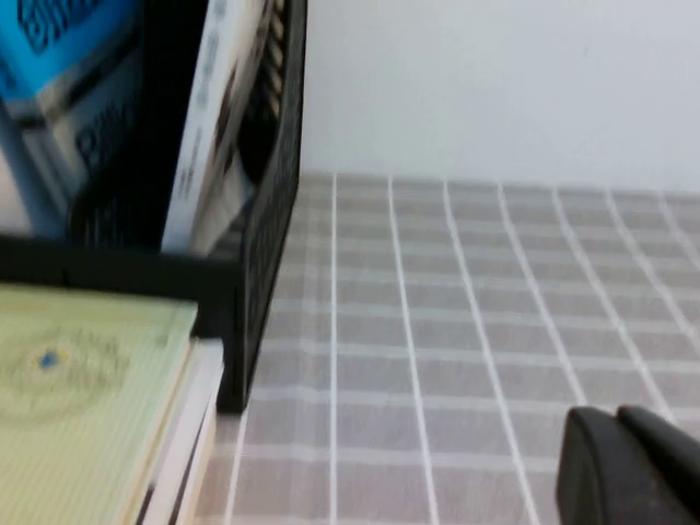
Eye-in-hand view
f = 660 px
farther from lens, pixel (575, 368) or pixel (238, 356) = pixel (575, 368)
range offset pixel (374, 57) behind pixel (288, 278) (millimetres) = 71
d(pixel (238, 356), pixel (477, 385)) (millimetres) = 148
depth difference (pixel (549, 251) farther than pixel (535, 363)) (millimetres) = 106
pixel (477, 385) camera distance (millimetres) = 399
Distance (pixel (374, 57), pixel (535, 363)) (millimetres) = 274
